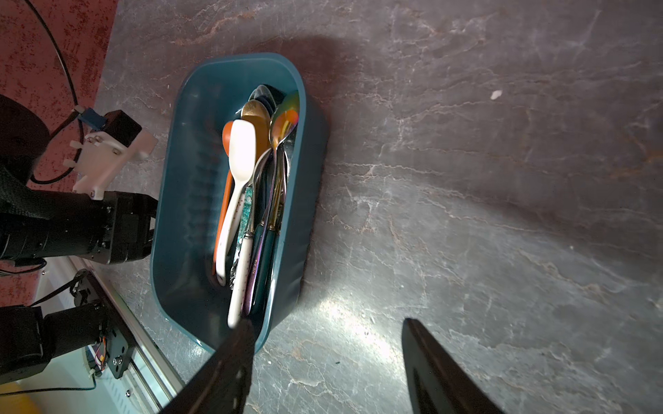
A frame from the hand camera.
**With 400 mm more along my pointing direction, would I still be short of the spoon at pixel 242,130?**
No

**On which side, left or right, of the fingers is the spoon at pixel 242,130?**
Left

